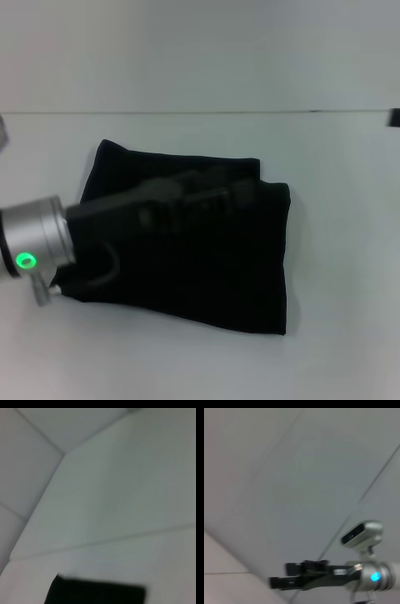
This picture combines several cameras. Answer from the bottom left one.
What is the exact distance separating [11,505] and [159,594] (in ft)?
2.411

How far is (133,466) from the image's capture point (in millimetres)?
658

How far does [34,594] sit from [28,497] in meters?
0.496

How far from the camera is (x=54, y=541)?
0.702 m

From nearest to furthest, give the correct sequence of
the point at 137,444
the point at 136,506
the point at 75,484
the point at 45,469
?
1. the point at 136,506
2. the point at 137,444
3. the point at 75,484
4. the point at 45,469

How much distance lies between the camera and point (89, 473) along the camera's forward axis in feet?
2.741

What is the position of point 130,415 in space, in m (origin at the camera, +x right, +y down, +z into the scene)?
(0.118, -0.327, 0.900)

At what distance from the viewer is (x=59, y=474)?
1.050 m

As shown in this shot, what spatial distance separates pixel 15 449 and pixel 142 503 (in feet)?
2.212

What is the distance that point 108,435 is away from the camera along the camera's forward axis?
3.046 ft

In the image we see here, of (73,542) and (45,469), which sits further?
(45,469)

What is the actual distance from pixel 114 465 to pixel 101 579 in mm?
376

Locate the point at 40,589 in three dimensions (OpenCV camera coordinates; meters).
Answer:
(-0.136, 0.201, 0.593)

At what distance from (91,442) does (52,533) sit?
454 mm

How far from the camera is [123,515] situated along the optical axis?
0.549 m

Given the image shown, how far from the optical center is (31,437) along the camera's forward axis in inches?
42.04

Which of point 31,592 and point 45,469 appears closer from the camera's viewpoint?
point 31,592

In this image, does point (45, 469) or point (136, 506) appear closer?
point (136, 506)

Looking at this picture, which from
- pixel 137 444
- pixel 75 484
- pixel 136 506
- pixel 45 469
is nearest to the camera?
pixel 136 506

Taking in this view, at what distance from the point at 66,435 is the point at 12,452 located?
23.2 centimetres

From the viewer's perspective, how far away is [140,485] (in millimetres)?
582

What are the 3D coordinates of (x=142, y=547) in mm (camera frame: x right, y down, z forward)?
(80, 75, 451)

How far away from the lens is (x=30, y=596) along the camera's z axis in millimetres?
610
